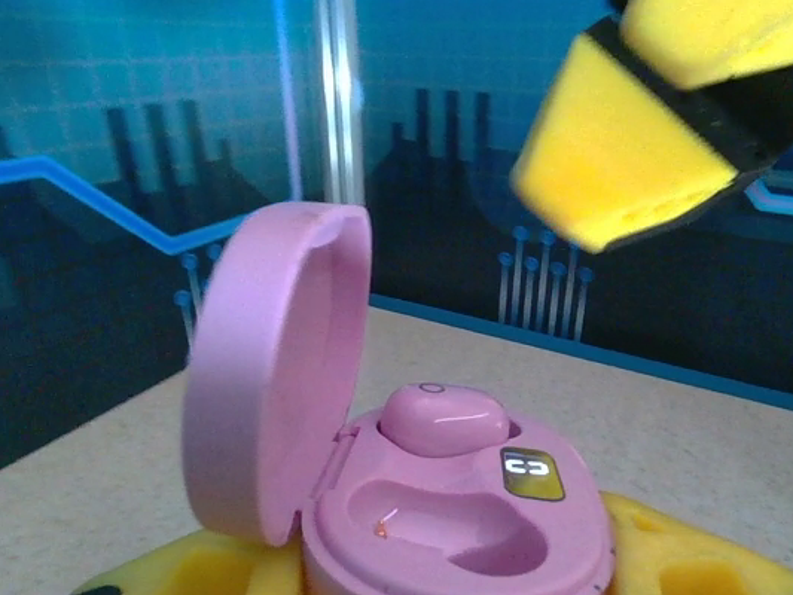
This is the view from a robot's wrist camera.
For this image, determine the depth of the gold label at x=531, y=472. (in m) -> Approximately 0.082m.
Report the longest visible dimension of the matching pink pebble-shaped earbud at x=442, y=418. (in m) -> Approximately 0.021m.
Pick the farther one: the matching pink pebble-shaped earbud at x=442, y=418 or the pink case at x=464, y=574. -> The matching pink pebble-shaped earbud.
